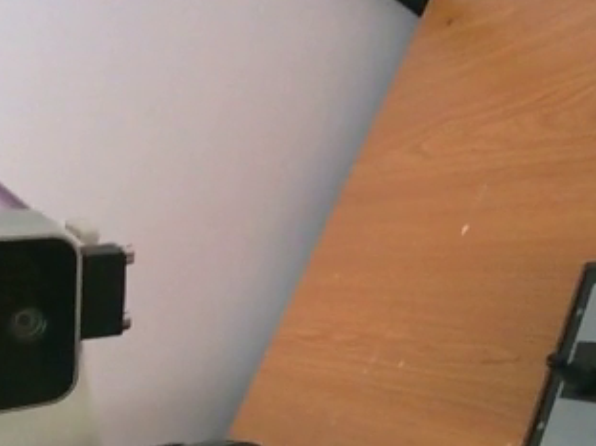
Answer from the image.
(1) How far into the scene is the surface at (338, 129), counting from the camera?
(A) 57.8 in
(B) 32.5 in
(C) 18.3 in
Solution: B
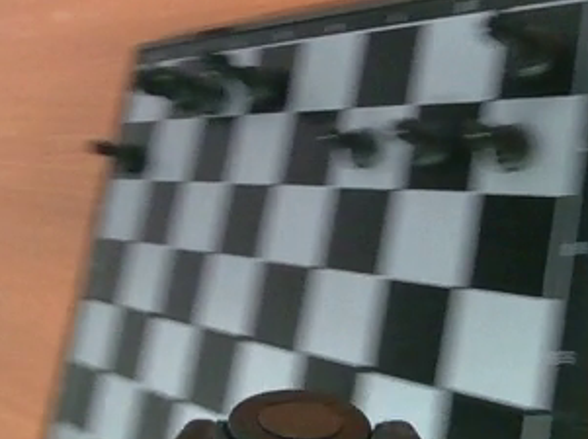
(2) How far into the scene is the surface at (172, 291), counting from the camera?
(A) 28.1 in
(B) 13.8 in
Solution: B
